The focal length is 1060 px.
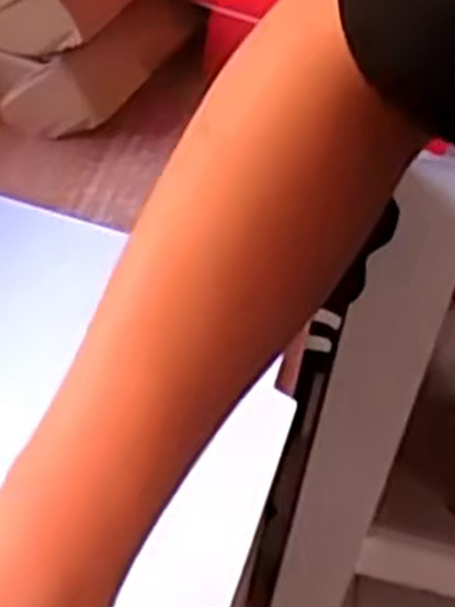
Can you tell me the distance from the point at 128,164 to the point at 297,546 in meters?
0.639

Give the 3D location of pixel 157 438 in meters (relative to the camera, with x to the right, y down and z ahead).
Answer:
(-0.025, 0.046, 0.374)

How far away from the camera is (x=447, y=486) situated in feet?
4.006

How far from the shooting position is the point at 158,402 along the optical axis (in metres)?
0.372

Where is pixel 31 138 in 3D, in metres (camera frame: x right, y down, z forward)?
(-0.132, -0.111, 0.700)

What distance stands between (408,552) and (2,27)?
0.816 meters

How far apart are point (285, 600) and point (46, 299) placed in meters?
0.738

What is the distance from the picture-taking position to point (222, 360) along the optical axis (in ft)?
1.233

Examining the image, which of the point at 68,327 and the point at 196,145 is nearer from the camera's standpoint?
the point at 196,145

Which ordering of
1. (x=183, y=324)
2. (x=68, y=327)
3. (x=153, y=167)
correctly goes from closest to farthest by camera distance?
(x=183, y=324)
(x=68, y=327)
(x=153, y=167)

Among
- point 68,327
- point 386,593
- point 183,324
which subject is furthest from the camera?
point 386,593

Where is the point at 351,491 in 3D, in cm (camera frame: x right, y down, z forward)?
(13.8, 20.7, 120.6)

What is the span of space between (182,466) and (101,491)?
0.099 feet

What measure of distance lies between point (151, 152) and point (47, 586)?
0.425 metres

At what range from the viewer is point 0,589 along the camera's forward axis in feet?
1.175

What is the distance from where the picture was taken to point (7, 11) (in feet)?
2.061

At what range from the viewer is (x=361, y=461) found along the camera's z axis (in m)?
1.196

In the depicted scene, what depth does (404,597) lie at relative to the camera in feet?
4.340

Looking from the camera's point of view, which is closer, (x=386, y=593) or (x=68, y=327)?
(x=68, y=327)

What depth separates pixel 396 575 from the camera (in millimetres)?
1253

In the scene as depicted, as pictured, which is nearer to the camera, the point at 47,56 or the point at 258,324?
the point at 258,324

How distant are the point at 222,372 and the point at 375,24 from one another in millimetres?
131

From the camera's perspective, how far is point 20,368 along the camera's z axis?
0.649 metres
